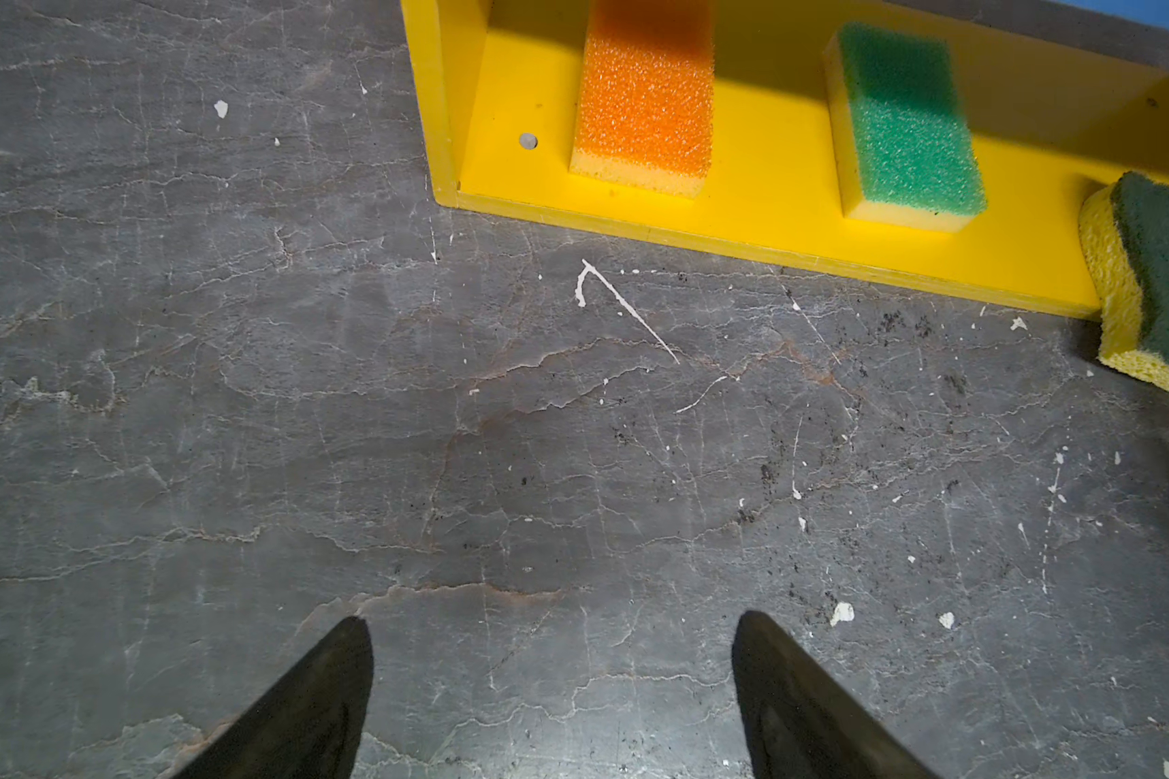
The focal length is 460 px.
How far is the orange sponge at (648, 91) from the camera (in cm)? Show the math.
Physical span ~ 6.9 cm
Edge pixels: (581, 83), (712, 100)
Span in the image = sqrt((712 - 581)**2 + (100 - 83)**2) = 132 px
Depth = focal length * physical span / span in the image = 460 * 6.9 / 132 = 24.0 cm
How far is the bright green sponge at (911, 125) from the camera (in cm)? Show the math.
Physical span ~ 7.3 cm
Edge pixels: (833, 136), (964, 119)
Span in the image = sqrt((964 - 833)**2 + (136 - 119)**2) = 132 px
Depth = focal length * physical span / span in the image = 460 * 7.3 / 132 = 25.4 cm
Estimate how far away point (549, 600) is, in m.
0.19
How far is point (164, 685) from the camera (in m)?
0.17
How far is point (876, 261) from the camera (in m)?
0.25
